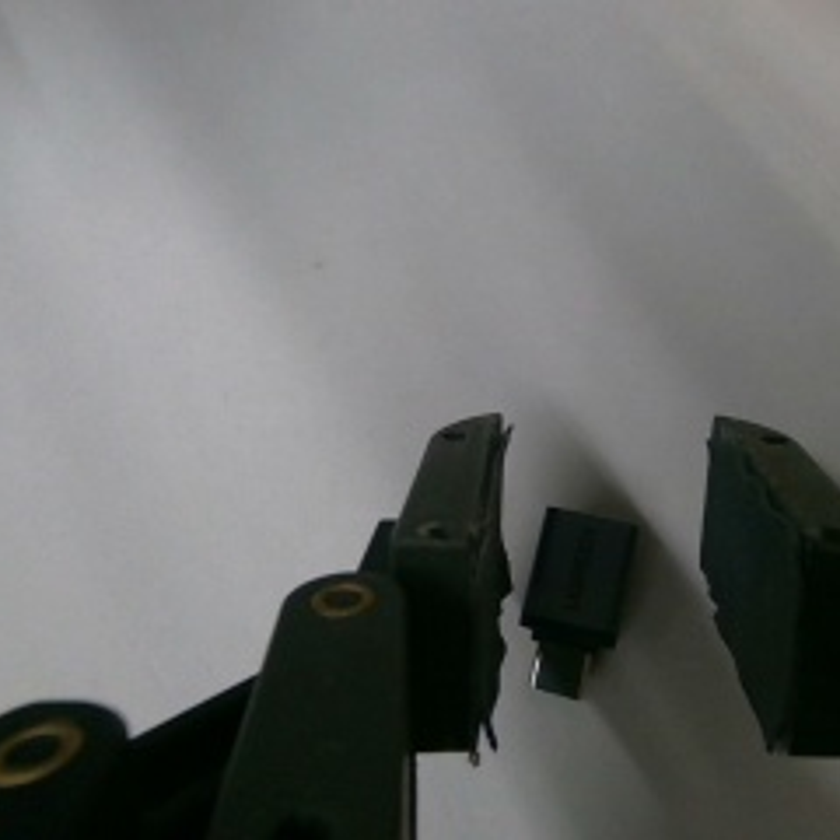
approx. length of the small dark adapter: 0.026 metres
width of the small dark adapter: 0.014 metres
